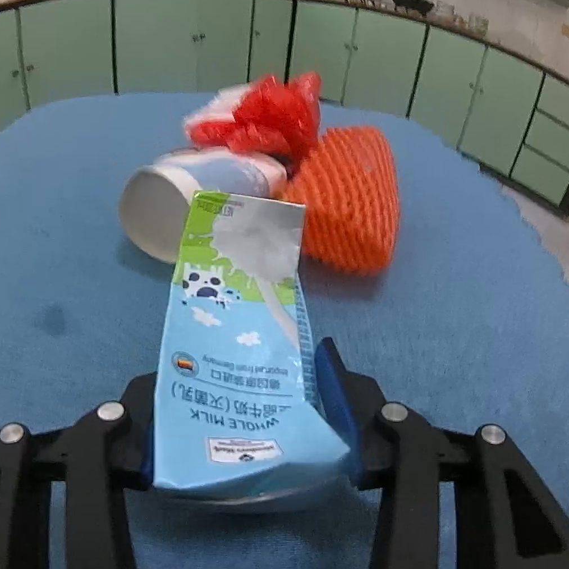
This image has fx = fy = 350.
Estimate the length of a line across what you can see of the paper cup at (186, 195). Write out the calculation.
Actual span ≈ 8.1 cm
Edges: (127, 235), (249, 154)
Span in pixels = √((249 − 127)² + (235 − 154)²) = 146 px
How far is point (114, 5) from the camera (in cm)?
109.5
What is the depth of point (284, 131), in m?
0.205
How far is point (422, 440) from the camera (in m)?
0.065
